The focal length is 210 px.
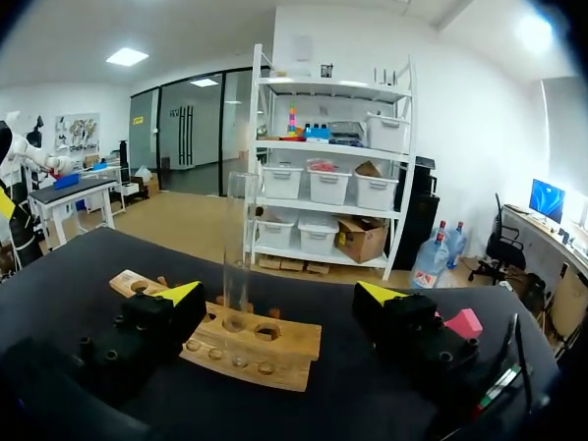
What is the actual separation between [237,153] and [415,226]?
2.796 meters

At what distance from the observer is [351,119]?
1.640 m

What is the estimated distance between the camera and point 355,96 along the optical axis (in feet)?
4.807

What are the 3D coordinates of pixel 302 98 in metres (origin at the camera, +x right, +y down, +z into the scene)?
(0.083, -1.085, 1.627)

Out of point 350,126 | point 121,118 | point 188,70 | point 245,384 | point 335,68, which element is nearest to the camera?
point 245,384

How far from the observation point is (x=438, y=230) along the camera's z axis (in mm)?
1502

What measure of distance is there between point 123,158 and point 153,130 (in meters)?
0.913

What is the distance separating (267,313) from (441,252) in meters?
1.468

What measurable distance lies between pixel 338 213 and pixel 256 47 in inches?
59.06

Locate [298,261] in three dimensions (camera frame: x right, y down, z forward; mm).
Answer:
(37, 342, 1700)

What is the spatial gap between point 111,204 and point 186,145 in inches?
70.84

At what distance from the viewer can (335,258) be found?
1551mm

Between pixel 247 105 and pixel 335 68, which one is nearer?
pixel 335 68

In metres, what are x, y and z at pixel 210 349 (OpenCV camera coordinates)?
(-0.094, 0.150, 0.193)

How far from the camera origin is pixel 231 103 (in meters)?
2.850

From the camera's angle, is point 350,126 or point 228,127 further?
point 228,127

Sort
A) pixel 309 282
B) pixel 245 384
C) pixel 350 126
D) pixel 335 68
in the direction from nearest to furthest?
pixel 245 384 → pixel 309 282 → pixel 350 126 → pixel 335 68

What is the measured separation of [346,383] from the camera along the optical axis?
17.6 cm

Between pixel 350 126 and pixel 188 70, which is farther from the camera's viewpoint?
pixel 188 70

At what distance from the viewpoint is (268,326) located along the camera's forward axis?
0.162m

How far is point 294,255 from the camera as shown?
159.5cm

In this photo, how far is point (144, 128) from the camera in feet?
10.421

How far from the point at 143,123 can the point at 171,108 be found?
0.899m
